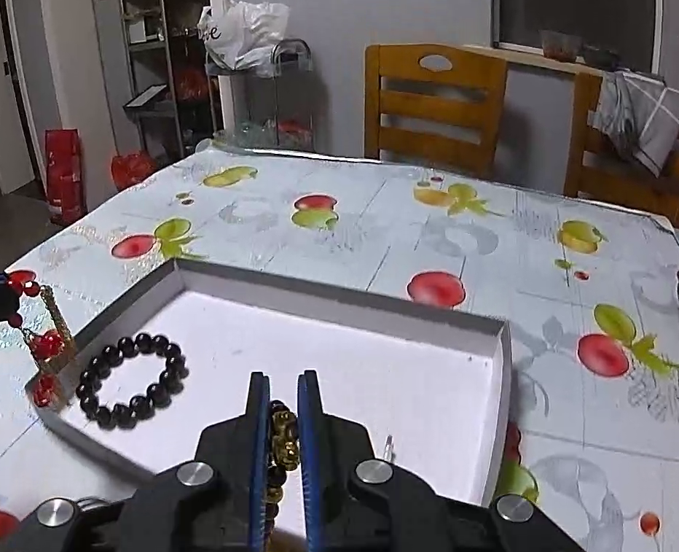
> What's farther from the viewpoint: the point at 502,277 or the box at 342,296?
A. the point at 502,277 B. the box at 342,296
A
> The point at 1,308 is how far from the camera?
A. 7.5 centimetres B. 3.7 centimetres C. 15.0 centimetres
C
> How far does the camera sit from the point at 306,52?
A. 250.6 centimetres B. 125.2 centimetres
B
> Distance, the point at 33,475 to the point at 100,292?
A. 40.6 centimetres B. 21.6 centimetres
B
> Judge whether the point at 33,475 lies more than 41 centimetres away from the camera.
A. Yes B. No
B
